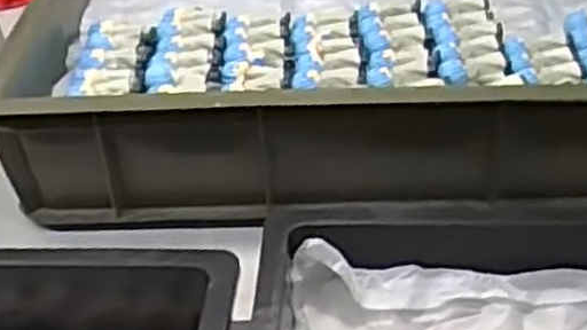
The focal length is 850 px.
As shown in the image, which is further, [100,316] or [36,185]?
[36,185]

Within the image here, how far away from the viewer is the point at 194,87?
0.684 m

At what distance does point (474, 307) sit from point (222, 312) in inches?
6.43

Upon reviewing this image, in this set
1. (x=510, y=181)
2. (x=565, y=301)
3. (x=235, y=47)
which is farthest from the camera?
(x=235, y=47)

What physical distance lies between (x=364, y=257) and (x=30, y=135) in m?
0.266

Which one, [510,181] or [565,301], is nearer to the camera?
[565,301]

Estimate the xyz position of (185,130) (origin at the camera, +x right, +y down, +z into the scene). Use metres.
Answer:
(-0.079, -0.026, 0.635)

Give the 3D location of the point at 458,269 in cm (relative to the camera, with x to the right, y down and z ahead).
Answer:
(10.6, 6.7, 54.3)

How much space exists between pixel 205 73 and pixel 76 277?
0.195 meters

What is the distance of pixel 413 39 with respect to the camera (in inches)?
28.25

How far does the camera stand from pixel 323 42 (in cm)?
72.7

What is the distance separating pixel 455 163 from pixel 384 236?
14.2 centimetres

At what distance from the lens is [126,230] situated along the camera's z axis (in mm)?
673

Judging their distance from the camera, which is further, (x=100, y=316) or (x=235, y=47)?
(x=235, y=47)

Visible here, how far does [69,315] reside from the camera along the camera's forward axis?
1.875ft

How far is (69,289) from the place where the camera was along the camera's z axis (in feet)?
1.935

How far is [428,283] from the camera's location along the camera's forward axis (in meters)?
0.540

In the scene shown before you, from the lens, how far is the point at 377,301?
53.5 centimetres

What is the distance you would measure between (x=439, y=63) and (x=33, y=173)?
1.068 ft

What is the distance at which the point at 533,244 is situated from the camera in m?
0.540

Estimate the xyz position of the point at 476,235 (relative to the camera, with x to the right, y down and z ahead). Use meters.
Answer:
(0.117, 0.045, 0.540)

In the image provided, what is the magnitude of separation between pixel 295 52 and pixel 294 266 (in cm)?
24.0

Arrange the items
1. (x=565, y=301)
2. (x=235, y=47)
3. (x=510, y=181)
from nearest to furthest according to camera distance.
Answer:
(x=565, y=301), (x=510, y=181), (x=235, y=47)
